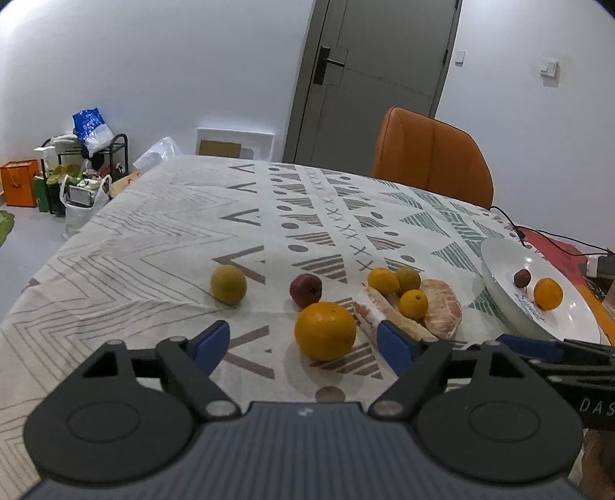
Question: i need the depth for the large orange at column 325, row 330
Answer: 6 in

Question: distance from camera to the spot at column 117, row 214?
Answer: 10 in

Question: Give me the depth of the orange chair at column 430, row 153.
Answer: 31 in

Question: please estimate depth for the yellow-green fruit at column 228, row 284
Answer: 8 in

